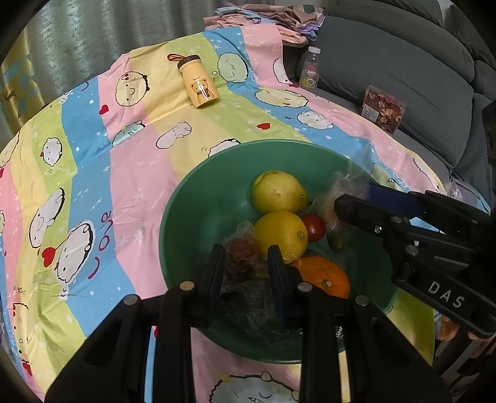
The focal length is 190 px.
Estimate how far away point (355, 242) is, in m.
0.18
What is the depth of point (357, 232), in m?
0.18
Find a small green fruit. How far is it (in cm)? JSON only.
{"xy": [336, 242], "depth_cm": 19.2}
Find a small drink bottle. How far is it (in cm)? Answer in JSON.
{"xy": [310, 67], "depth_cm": 48.9}
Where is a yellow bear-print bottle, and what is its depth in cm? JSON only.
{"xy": [198, 82], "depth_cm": 37.7}
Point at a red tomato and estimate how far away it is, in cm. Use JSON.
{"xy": [314, 227], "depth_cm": 19.2}
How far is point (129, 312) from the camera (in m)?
0.05
